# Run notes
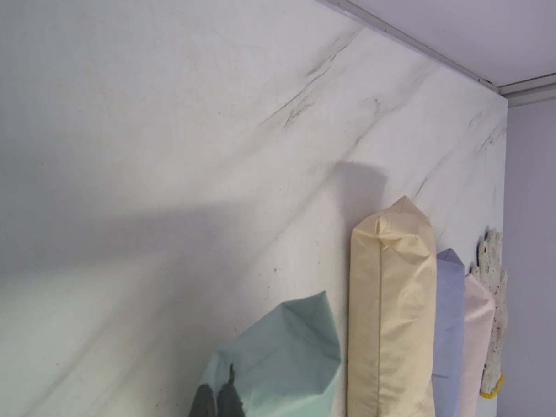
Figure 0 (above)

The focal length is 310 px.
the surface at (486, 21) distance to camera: 349 millimeters
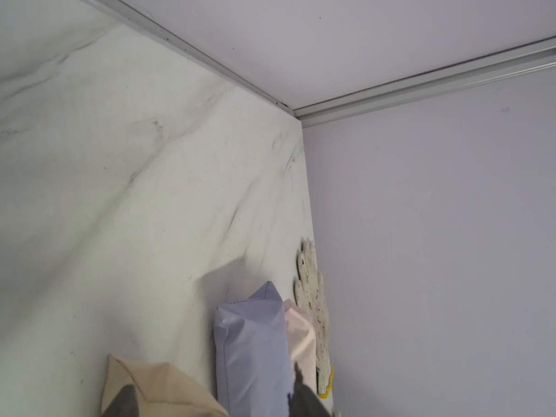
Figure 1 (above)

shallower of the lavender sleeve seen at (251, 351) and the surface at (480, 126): The lavender sleeve seen at (251, 351)
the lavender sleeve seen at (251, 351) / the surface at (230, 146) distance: 161 millimeters
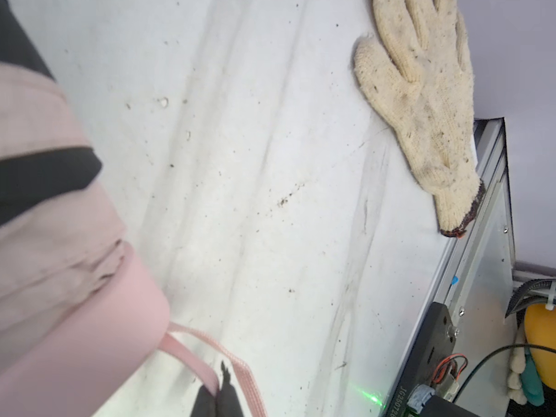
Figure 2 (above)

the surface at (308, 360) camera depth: 171 millimeters
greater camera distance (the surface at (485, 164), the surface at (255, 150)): The surface at (485, 164)
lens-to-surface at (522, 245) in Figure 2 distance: 534 millimeters
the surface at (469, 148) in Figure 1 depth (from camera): 551 millimeters
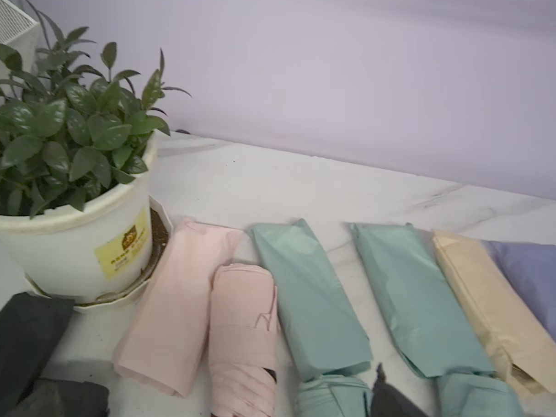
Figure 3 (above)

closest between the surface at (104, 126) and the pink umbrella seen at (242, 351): The surface at (104, 126)
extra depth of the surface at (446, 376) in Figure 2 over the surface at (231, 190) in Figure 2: 192 millimeters
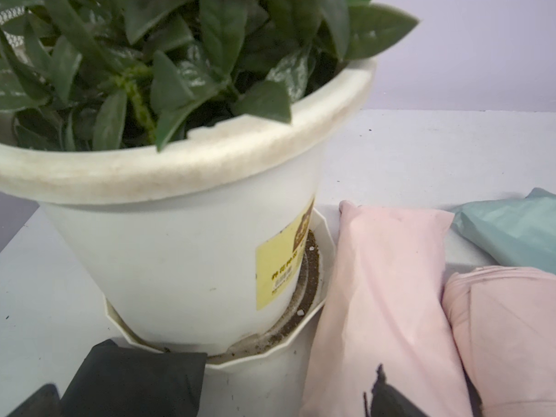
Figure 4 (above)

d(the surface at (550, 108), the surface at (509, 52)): 87 millimeters
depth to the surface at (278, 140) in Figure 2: 139 millimeters
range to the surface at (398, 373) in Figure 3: 323 millimeters
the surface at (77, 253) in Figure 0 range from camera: 105 millimeters
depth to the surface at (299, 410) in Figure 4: 161 millimeters
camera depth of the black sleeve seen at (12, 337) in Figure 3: 220 millimeters
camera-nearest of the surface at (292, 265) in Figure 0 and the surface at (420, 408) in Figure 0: The surface at (292, 265) in Figure 0
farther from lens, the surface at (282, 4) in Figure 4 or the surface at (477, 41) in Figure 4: The surface at (477, 41) in Figure 4
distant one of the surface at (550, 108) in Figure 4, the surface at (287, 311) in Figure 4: The surface at (550, 108) in Figure 4
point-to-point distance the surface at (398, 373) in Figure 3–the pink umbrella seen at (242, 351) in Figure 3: 166 millimeters
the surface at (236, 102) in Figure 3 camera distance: 506 millimeters
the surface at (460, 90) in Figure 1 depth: 547 millimeters
